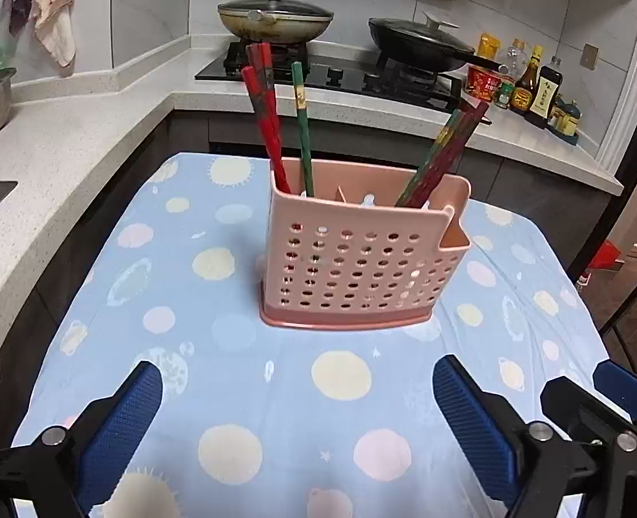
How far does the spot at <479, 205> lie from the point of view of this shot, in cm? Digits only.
54.9
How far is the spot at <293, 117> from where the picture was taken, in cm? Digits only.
69.5
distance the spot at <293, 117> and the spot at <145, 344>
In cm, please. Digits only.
56.8
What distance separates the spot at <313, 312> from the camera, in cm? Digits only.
32.2
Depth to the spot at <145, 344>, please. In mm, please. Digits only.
281
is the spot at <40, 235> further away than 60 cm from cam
No
